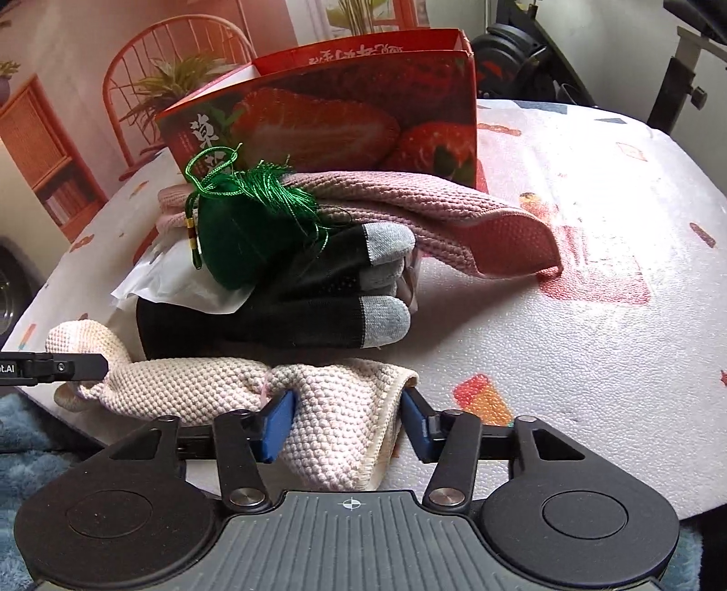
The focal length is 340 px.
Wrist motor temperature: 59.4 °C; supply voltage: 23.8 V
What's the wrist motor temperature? The wrist motor temperature is 59.4 °C.
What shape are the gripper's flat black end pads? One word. Round
Is point (431, 402) farther from the camera than the potted plant at (172, 82), or is it the other way around? potted plant at (172, 82)
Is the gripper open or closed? It's open.
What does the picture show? A gripper reaches toward a cream textured cloth on a patterned table, with a grey and black glove, a green tasselled item, a pink cloth and a red box behind it.
